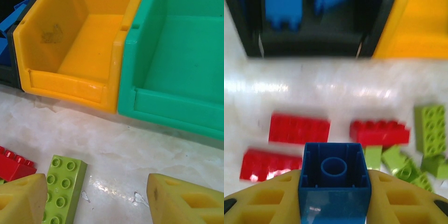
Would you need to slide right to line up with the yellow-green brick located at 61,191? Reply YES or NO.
NO

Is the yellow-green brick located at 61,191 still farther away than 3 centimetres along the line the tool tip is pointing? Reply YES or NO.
YES

